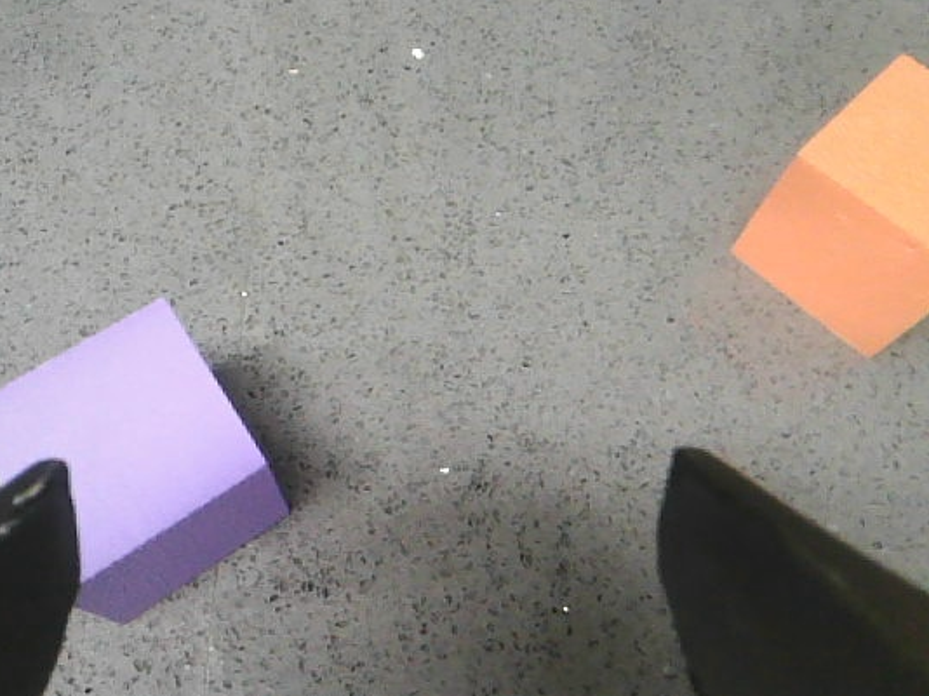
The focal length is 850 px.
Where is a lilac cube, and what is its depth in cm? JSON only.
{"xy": [174, 486], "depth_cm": 22.4}
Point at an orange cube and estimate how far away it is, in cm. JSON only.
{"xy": [839, 234], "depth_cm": 27.3}
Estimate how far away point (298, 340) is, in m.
0.306
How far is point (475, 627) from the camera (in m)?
0.262
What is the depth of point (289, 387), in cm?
29.8
